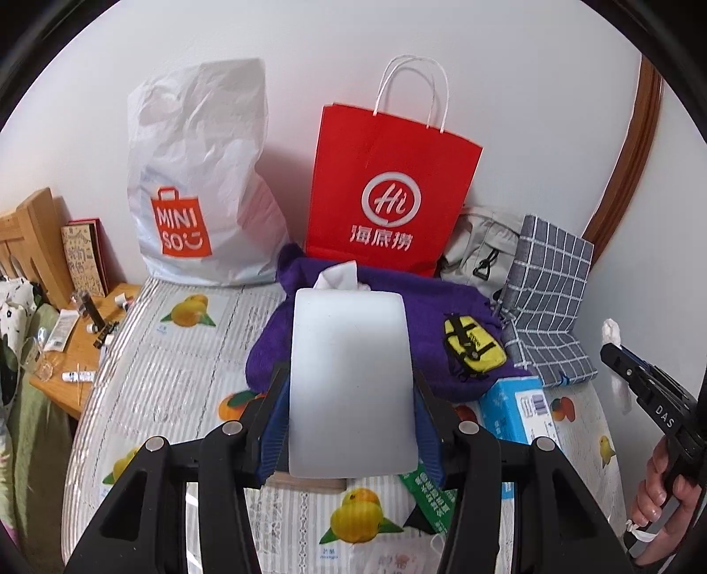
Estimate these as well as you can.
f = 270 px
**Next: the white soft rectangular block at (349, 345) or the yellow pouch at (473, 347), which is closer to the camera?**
the white soft rectangular block

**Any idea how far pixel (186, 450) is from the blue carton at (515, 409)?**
approx. 33.9 centimetres

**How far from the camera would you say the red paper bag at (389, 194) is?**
approx. 35.6 centimetres

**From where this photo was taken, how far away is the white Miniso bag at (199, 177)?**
approx. 24.1 centimetres

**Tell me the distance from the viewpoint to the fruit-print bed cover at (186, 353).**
approx. 30.3 centimetres

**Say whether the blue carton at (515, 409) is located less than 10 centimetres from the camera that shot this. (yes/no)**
no

